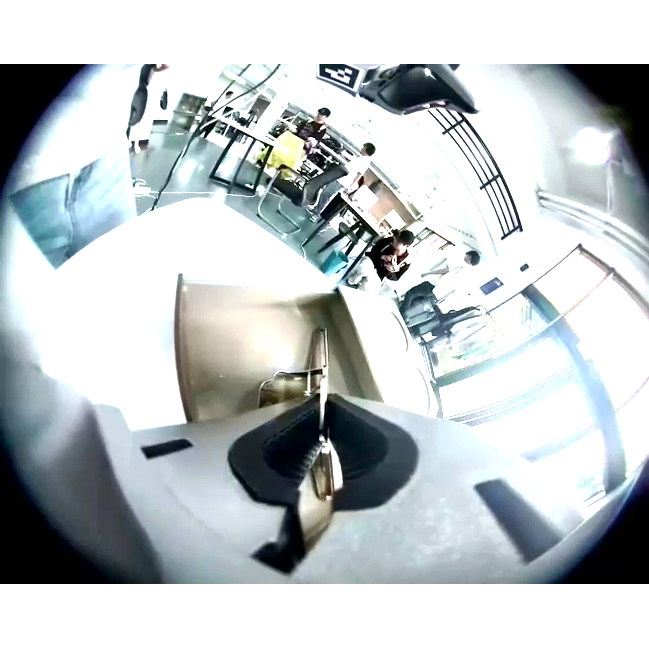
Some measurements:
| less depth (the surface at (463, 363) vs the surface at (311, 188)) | The surface at (311, 188) |
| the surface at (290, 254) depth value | 0.8 feet |
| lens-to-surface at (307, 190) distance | 4.1 feet |
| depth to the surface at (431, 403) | 0.7 feet |
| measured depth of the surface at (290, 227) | 6.2 feet |
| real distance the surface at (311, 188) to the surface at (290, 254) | 5.4 feet |
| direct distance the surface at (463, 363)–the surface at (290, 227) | 12.2 feet |
